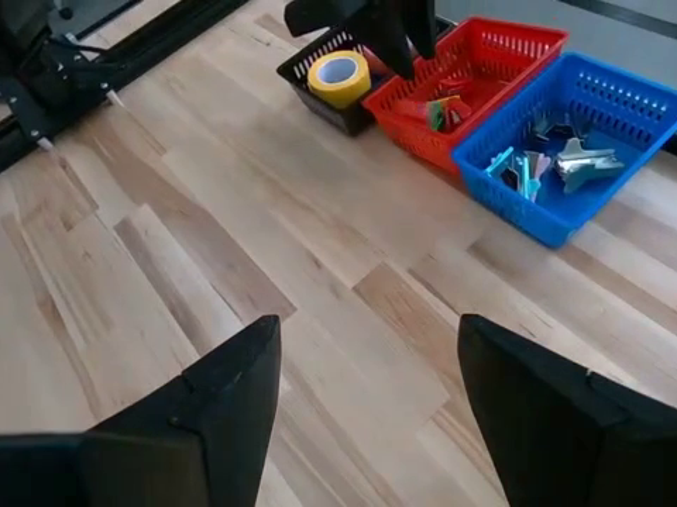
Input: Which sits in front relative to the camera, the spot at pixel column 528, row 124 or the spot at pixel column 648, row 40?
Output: The spot at pixel column 528, row 124
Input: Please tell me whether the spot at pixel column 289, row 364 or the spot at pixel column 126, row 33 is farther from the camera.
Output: The spot at pixel column 126, row 33
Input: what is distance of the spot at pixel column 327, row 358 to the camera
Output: 36.3 cm
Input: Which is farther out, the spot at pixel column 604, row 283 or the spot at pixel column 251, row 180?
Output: The spot at pixel column 251, row 180
